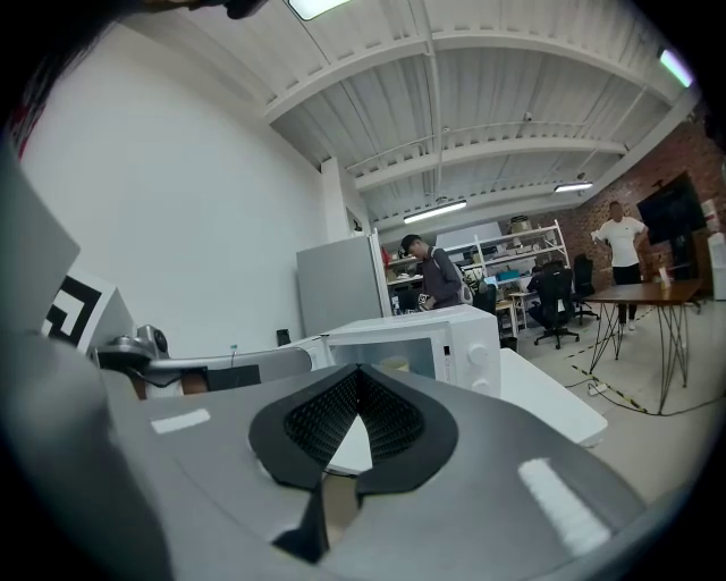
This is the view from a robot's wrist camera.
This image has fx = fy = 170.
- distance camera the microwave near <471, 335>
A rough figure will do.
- The camera is 11 in from the microwave near <471, 335>.
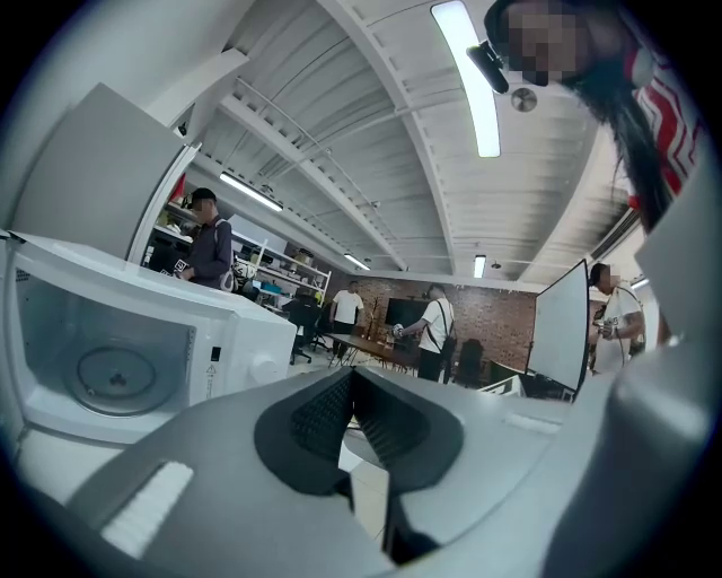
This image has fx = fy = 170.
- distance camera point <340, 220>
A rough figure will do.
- The camera is 138 in from point <340, 220>.
